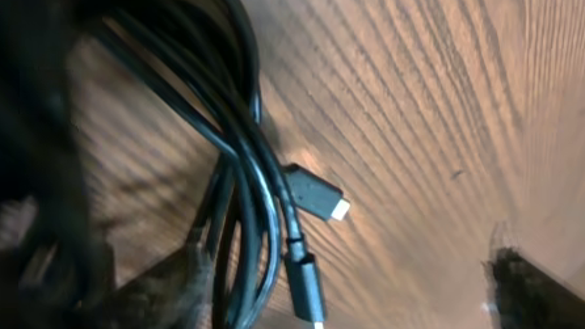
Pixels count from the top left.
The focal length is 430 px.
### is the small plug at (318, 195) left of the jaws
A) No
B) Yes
B

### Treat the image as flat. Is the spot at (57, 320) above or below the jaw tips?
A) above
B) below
B

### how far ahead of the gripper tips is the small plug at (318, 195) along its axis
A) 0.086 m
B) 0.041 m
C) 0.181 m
A

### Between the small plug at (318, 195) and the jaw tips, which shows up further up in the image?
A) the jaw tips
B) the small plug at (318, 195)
B

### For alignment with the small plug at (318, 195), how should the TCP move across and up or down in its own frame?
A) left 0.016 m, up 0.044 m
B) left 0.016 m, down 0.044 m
B

